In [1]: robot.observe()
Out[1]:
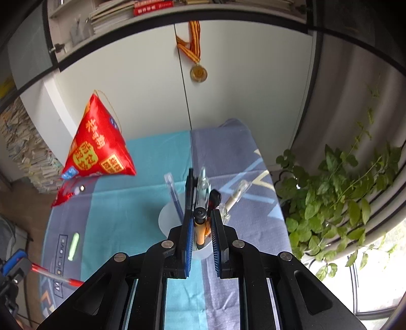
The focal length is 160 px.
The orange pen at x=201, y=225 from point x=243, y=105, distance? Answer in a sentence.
A string stretched from the orange pen at x=201, y=225 to point x=243, y=105 would measure 0.590m.

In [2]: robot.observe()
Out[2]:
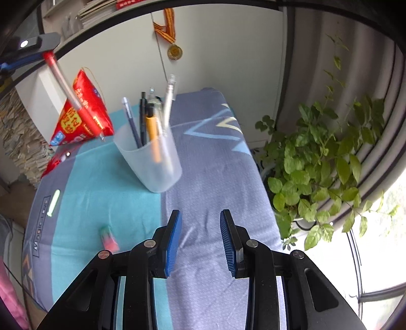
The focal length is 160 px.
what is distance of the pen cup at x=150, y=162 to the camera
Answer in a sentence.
The z-distance from the camera to the pen cup at x=150, y=162 is 0.180m.

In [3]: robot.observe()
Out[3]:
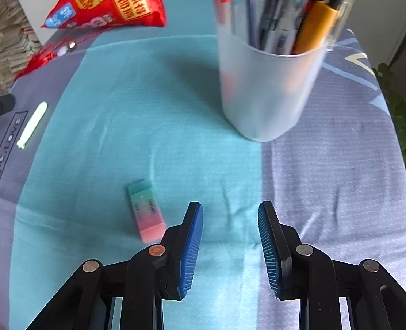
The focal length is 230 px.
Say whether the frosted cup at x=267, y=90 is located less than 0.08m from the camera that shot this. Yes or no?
no

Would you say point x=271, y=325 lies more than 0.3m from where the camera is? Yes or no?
no

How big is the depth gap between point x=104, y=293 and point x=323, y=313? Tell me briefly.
The extra depth of point x=104, y=293 over point x=323, y=313 is 0.022m.

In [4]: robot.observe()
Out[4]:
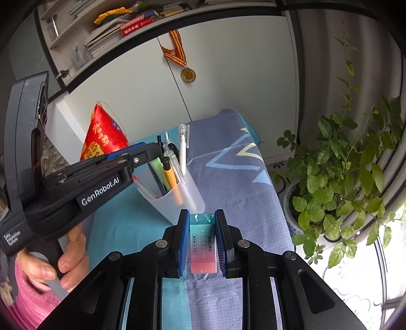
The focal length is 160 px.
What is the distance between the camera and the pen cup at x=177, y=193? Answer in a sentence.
Seen from the camera, the pen cup at x=177, y=193 lies at a depth of 0.187m.

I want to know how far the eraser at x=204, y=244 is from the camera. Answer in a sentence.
In this image, the depth of the eraser at x=204, y=244 is roughly 0.111m.

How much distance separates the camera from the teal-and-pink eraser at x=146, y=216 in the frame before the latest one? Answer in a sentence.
The distance between the lens and the teal-and-pink eraser at x=146, y=216 in the frame before the latest one is 0.160m.

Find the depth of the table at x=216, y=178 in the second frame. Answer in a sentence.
The distance from the camera to the table at x=216, y=178 in the second frame is 0.238m.

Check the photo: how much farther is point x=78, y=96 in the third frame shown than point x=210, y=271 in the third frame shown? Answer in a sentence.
Compared with point x=210, y=271 in the third frame shown, point x=78, y=96 in the third frame shown is farther from the lens by 0.096m.

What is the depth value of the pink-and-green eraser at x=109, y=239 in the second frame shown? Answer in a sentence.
The camera depth at the pink-and-green eraser at x=109, y=239 in the second frame shown is 0.181m.

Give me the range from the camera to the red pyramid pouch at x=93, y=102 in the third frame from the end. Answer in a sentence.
The estimated depth of the red pyramid pouch at x=93, y=102 in the third frame from the end from the camera is 0.297m.

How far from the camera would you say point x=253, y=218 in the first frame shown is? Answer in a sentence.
Point x=253, y=218 in the first frame shown appears at a camera distance of 0.258m.

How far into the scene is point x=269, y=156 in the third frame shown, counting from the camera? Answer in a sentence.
The z-distance from the camera to point x=269, y=156 in the third frame shown is 0.181m.

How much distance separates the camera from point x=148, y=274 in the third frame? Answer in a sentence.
The camera depth at point x=148, y=274 in the third frame is 0.069m.

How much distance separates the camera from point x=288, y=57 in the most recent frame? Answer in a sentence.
Looking through the camera, point x=288, y=57 in the most recent frame is about 0.448m away.

